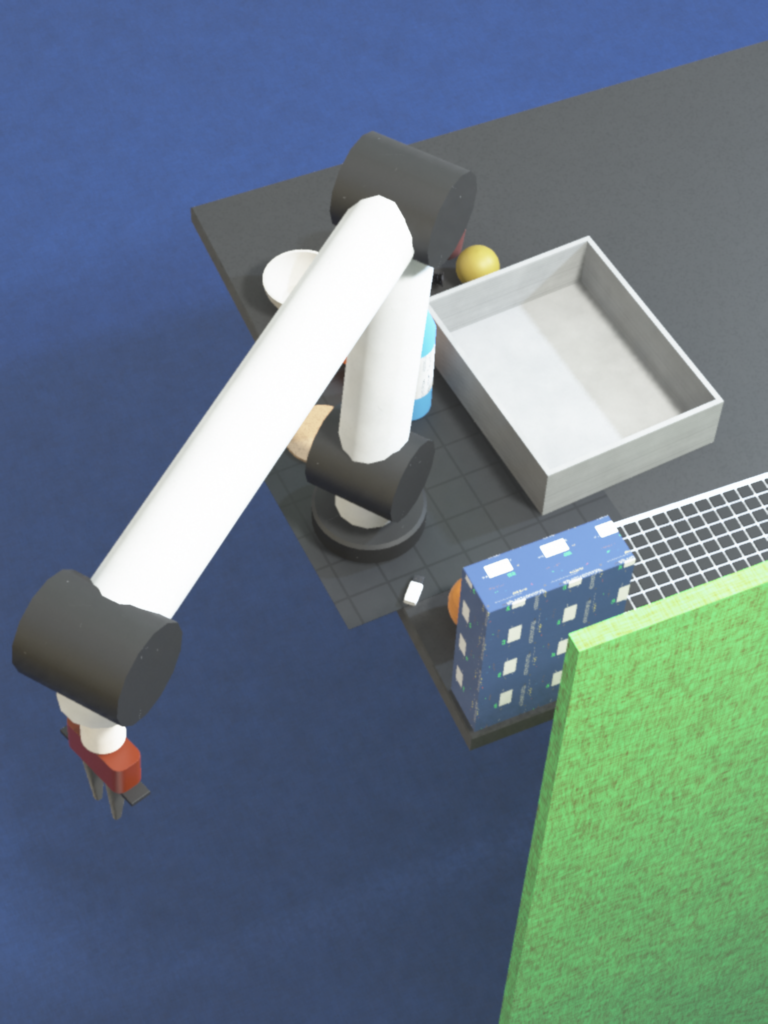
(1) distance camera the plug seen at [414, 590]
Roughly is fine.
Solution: roughly 2.3 meters
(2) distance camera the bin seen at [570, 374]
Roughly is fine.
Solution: roughly 2.5 meters
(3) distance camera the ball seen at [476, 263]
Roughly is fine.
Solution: roughly 2.5 meters
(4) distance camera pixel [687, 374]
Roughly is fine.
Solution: roughly 2.4 meters
